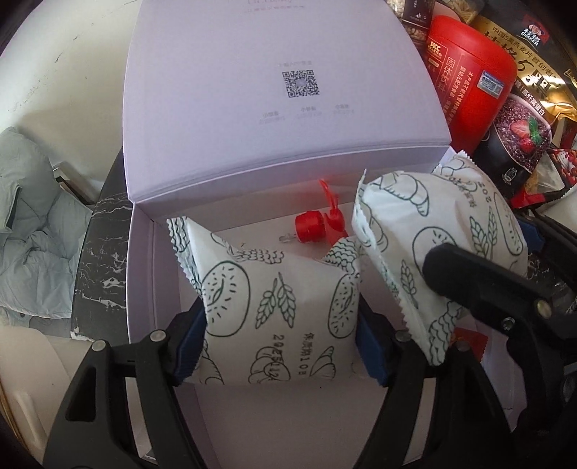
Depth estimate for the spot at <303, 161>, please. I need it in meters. 0.116 meters
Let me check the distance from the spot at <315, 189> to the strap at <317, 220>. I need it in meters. 0.022 meters
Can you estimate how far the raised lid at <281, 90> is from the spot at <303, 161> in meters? 0.044 meters
